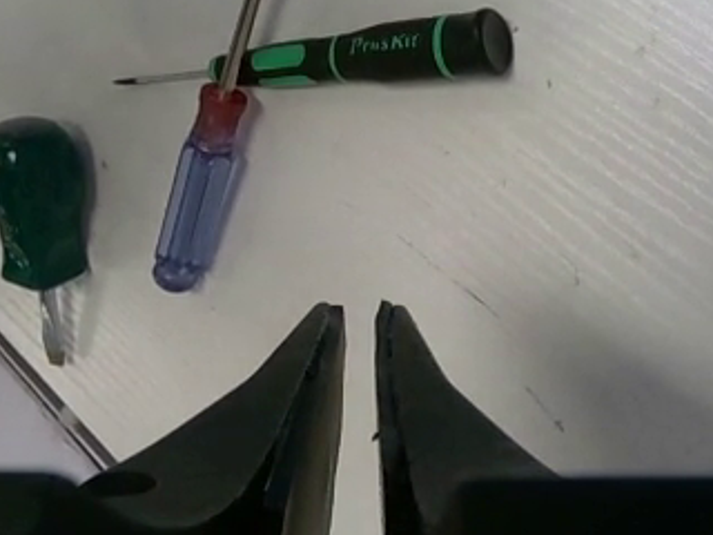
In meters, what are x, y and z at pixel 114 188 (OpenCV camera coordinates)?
(-0.086, -0.029, 0.316)

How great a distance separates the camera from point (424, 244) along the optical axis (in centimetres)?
25.1

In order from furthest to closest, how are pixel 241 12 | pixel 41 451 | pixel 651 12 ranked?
pixel 41 451, pixel 241 12, pixel 651 12

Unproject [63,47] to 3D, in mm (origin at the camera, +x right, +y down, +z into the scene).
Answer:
(-106, -80, 317)

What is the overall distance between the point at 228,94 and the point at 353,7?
0.154 feet

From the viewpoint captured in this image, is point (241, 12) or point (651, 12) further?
point (241, 12)

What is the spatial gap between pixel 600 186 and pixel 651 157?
15 millimetres

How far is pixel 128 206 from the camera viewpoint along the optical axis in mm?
315

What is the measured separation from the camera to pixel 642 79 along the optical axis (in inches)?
8.18

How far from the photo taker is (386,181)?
0.254 metres

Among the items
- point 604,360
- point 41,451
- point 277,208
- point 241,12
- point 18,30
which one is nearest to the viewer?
point 604,360

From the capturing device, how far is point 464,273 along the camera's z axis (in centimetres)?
24.6

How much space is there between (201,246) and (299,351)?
0.177 m

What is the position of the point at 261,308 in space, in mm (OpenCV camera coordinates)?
(-31, 13, 290)

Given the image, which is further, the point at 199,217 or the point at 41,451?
the point at 41,451

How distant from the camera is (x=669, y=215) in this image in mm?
211

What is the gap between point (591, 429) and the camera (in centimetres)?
23.5

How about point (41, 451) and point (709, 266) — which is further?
point (41, 451)

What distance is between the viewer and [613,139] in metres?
0.215

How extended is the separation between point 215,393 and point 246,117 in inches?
3.88

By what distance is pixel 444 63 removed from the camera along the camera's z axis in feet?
0.719

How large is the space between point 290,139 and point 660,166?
11.3 cm

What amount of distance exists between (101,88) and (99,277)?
0.231 ft
